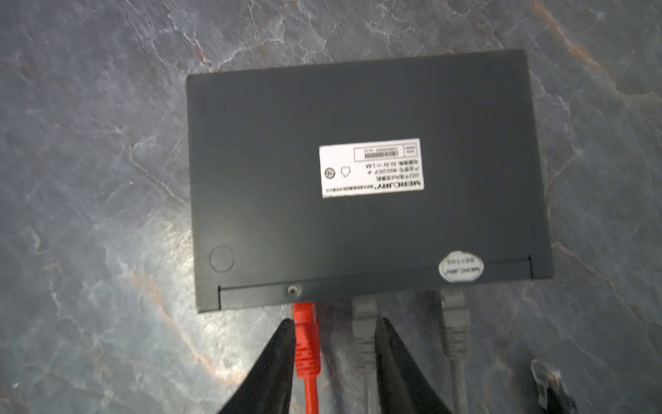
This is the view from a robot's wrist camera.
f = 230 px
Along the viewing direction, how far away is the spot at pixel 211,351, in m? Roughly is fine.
0.12
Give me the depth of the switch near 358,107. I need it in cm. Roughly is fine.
11
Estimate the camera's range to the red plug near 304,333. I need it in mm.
107
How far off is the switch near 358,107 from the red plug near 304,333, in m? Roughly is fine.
0.10
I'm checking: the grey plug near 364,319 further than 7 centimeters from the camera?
Yes.
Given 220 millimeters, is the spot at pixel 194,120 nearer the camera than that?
Yes.
